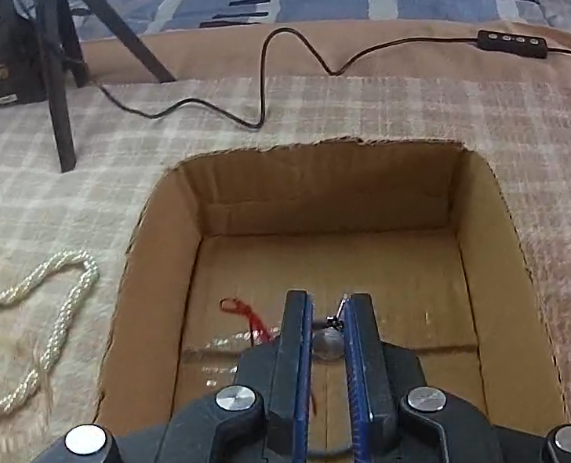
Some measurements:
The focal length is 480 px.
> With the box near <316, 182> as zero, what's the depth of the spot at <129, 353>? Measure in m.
-0.061
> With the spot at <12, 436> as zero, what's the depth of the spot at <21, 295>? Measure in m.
0.064
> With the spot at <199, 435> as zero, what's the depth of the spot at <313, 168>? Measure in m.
0.186
